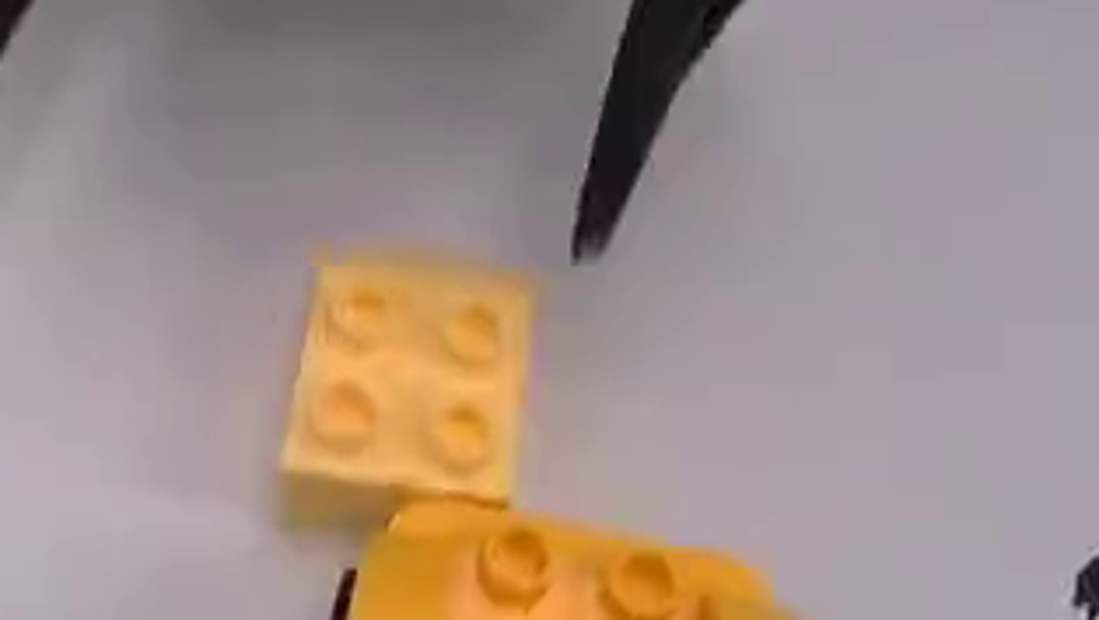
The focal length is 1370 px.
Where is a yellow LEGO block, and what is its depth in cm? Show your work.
Location: (414, 348)
Endpoints: (393, 508), (421, 261)
Apparent span = √((421 − 393)² + (508 − 261)²) = 249 px
Physical span ≈ 3.7 cm
Depth = focal length × physical span ÷ apparent span = 1370 × 3.7 ÷ 249 = 20.4 cm
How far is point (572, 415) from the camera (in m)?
0.215
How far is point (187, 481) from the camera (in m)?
0.202
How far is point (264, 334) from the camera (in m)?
0.219
